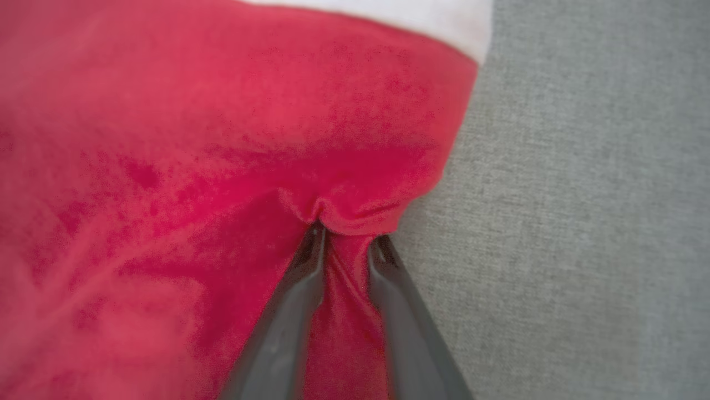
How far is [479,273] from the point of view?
93 mm

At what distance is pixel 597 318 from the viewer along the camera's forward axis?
0.293ft

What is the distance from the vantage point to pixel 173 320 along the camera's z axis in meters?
0.09

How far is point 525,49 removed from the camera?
0.10 m

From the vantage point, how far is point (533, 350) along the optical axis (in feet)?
0.30

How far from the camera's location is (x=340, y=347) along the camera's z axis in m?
0.09

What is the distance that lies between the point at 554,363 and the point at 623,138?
80 millimetres

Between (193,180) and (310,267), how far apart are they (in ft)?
0.18

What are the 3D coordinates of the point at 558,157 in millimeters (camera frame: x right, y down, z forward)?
(69, -21, 92)

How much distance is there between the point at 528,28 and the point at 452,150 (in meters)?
0.05

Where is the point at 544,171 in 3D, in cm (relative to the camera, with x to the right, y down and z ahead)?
(6.4, -1.6, 9.2)

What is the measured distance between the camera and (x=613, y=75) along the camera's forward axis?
9.1 cm

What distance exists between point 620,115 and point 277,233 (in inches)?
4.95

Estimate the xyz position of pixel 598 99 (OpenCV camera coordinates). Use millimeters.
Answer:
(84, -41, 91)

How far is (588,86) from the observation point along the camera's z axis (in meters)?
0.09

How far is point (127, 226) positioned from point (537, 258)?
0.14 meters

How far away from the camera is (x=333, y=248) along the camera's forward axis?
0.09m
